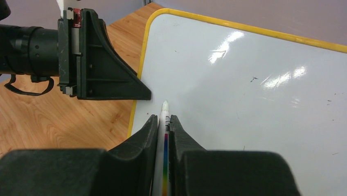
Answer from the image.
* **closer to camera (the marker at pixel column 164, row 123 vs the surface at column 50, row 97):** the marker at pixel column 164, row 123
* **the surface at column 259, row 72 distance from lens:** 18.3cm
* **the surface at column 127, row 142 camera distance:** 8.8cm
* **range to the surface at column 11, row 134:** 38.1cm
* **nearer item, the surface at column 137, row 54 vs the surface at column 278, row 75:** the surface at column 278, row 75
* **true distance the surface at column 50, row 97 to the marker at pixel column 164, row 123:** 43.0cm
